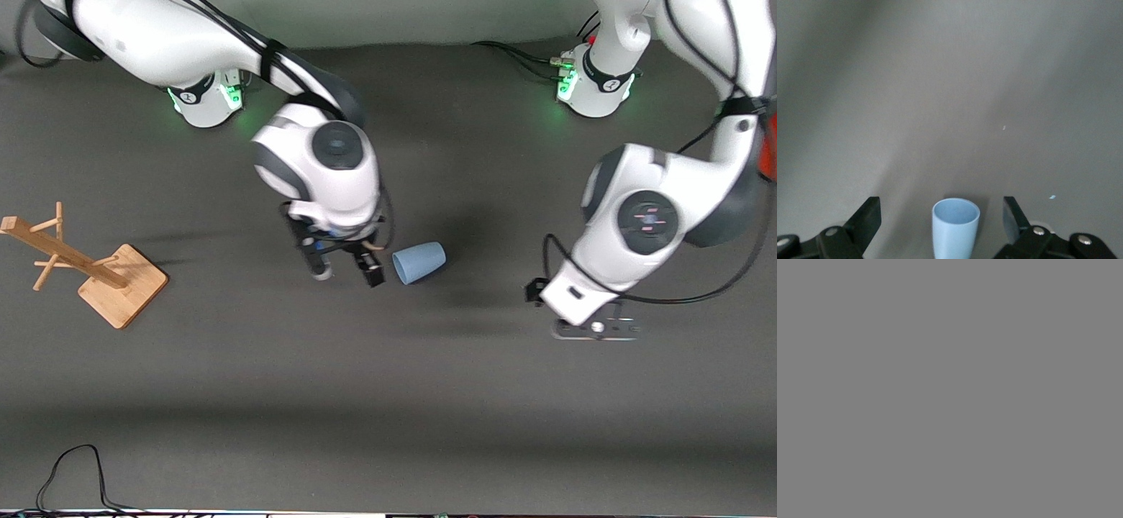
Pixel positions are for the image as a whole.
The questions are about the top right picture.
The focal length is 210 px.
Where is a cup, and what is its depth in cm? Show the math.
Pixel: (955, 229)
Endpoints: (932, 228), (977, 228)
Size in pixels = 977 - 932 = 45 px
True size ≈ 7.4 cm
Depth = focal length · true size / size in pixels = 210 · 7.4 / 45 = 34.5 cm
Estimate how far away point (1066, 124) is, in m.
0.366
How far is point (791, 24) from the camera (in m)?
0.372
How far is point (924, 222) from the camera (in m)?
0.393
